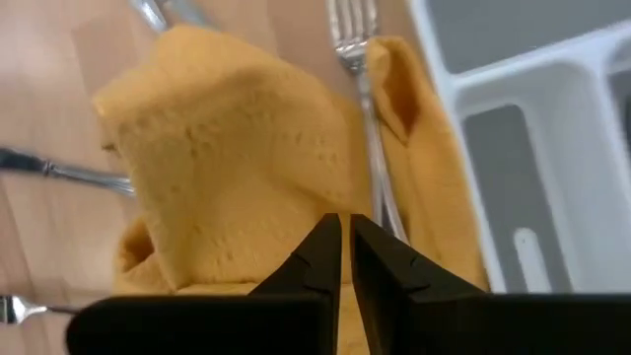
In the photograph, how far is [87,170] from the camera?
0.758 feet

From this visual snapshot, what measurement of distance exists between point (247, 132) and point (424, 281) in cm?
9.8

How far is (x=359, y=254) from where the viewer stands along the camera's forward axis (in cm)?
9.3

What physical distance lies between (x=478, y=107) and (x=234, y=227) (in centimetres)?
14.5

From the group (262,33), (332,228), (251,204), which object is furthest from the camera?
(262,33)

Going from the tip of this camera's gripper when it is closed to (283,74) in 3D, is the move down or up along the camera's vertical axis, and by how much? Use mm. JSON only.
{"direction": "up", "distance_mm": 61}

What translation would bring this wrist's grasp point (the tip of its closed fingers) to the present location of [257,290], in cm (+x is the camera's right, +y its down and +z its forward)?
(-2.1, 0.3, -5.0)

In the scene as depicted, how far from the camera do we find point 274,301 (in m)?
0.035

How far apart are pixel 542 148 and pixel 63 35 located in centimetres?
32.0

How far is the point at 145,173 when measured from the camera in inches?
4.49

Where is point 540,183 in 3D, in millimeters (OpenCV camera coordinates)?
(123, 4, 172)

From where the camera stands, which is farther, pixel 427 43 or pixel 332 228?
pixel 427 43

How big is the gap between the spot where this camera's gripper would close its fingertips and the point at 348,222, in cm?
5.6

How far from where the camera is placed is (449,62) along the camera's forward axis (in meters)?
0.178

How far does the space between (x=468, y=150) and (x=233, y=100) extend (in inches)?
5.12

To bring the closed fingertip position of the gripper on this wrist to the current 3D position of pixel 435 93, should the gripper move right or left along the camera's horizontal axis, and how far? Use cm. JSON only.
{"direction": "right", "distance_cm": 4.3}

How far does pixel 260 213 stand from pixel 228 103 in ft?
0.187

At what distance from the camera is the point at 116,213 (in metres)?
0.229

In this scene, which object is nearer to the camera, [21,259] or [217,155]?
[217,155]

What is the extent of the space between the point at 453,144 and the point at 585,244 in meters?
0.101

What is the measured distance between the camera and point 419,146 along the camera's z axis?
150 millimetres

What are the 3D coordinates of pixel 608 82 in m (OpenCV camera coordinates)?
(0.152, -0.049, 0.164)

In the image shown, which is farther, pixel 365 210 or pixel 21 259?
pixel 21 259

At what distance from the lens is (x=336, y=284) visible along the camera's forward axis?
0.224 feet

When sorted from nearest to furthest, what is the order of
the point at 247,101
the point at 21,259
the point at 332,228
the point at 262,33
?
the point at 332,228 < the point at 247,101 < the point at 262,33 < the point at 21,259

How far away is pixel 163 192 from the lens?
0.124m

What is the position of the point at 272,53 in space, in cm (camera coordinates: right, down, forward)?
(-2.6, -7.8, 20.2)
